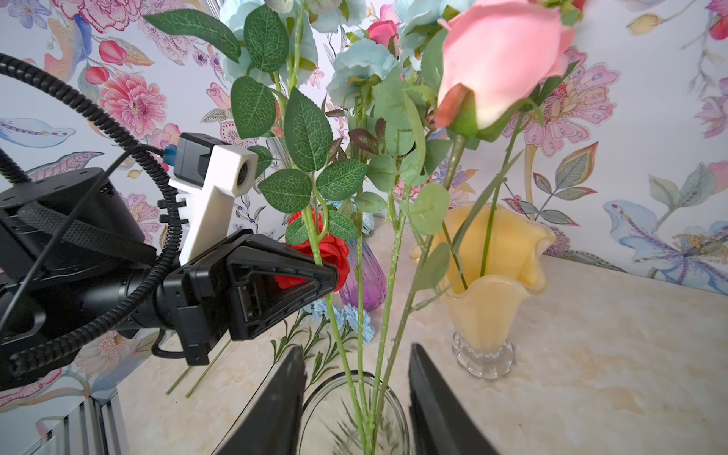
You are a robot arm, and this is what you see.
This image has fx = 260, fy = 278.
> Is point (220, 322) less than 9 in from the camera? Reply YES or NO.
YES.
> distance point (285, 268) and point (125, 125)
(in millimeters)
About 665 mm.
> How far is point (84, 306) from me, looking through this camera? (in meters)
About 0.173 m.
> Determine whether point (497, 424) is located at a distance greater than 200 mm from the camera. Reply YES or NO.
YES.
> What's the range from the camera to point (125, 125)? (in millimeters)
About 587 mm.
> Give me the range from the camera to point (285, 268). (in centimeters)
About 19.1 cm.
